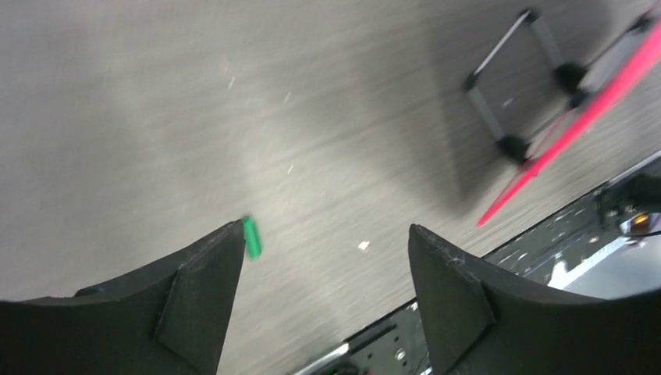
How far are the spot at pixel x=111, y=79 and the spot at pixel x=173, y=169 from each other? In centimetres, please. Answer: About 9.1 cm apart.
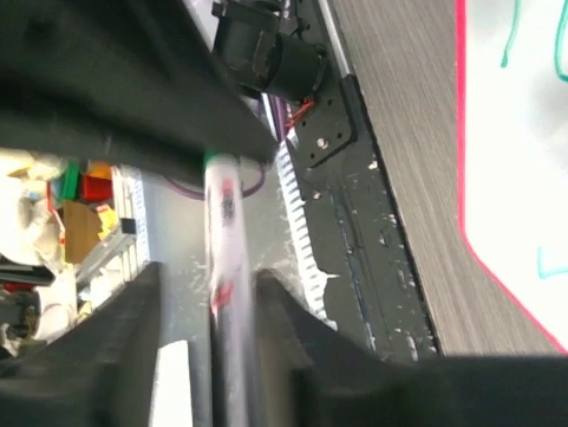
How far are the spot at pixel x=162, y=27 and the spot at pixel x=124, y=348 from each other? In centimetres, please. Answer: About 8.3 cm apart.
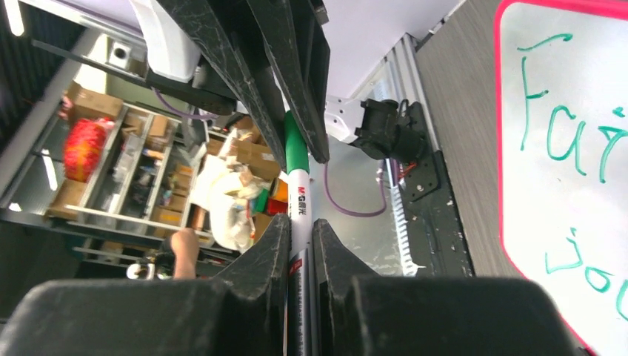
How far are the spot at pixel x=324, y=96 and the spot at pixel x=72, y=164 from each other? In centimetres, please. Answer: About 428.9 cm apart.
